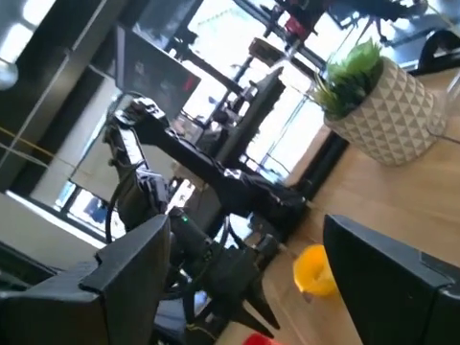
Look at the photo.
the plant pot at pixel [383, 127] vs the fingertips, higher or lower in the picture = higher
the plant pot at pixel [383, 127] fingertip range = 0.411 metres
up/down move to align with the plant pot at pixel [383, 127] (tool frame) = 0.040 metres down
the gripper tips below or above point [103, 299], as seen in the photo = above
